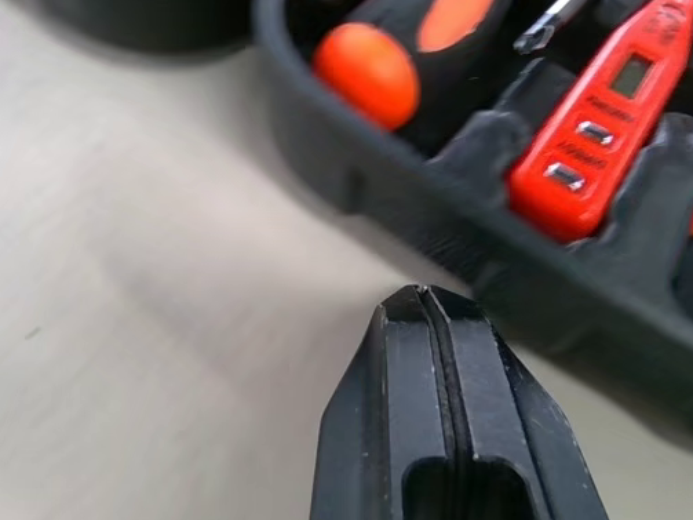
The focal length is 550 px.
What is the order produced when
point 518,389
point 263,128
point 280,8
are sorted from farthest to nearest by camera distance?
point 263,128 → point 280,8 → point 518,389

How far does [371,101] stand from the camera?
0.095 metres

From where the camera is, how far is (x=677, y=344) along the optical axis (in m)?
0.080

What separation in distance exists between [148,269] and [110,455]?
0.102 ft

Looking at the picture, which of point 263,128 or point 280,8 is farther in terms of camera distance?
point 263,128

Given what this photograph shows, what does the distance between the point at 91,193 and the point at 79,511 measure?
0.054 meters

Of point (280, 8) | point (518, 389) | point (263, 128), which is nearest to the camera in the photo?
point (518, 389)

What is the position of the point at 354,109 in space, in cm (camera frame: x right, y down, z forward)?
(0.1, -2.6, 9.5)

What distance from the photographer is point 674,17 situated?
0.383 feet

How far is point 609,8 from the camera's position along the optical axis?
11.7cm

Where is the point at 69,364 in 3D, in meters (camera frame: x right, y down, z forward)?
(-0.044, 0.017, 0.088)

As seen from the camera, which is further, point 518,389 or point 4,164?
point 4,164

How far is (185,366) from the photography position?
9.0cm

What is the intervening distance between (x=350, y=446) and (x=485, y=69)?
84 millimetres

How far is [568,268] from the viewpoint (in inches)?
3.24

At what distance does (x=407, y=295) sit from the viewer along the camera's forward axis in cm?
8.6

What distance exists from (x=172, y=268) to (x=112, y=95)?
4.0 cm

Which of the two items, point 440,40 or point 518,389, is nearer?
point 518,389

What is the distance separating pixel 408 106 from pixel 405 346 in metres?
0.047

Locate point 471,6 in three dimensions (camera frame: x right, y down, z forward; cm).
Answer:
(2.4, -4.9, 10.6)

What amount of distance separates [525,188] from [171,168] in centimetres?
6.5

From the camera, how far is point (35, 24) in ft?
0.377

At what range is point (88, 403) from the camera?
0.282 ft
